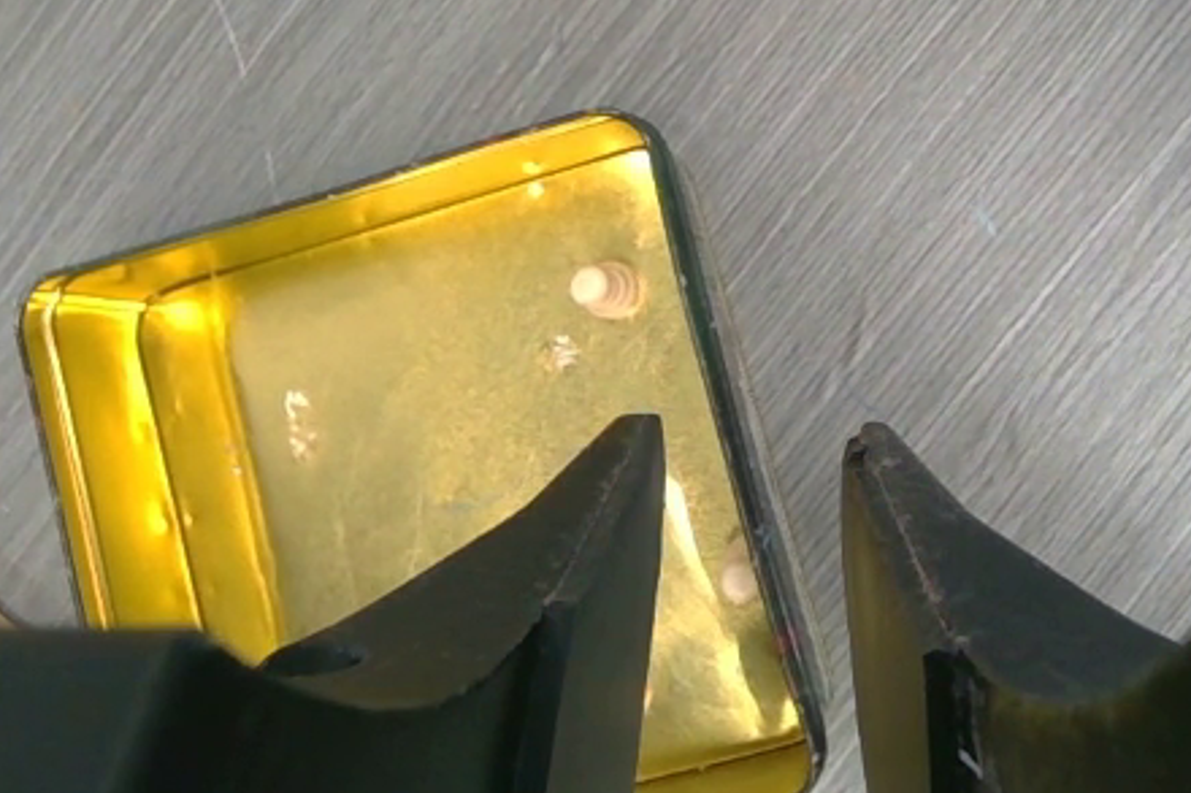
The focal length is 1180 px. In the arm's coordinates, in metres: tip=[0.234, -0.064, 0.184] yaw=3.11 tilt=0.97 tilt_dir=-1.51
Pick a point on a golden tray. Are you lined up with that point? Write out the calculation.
Golden tray: at (339, 212)
Going straight down, the gripper lands at: (835, 429)
Offset right in the picture ≈ -0.125 m
Offset up in the picture ≈ 0.055 m
Picture right, in the arm's axes = (cos(yaw), sin(yaw)) = (cos(3.11), sin(3.11)) = (-1.000, 0.032)
Picture up, in the arm's axes = (-sin(yaw), cos(yaw)) = (-0.032, -1.000)
Move = offset right × picture right + offset up × picture up = -0.125 × (-1.000, 0.032) + 0.055 × (-0.032, -1.000) = (0.123, -0.059) m
Goal = tip + move = (0.234, -0.064) + (0.123, -0.059) = (0.357, -0.123) m
Length of the move = √(0.123² + (-0.059)²) = 0.136 m
Lined up (within 0.02 m)? 0.136 ≥ 0.02, so no
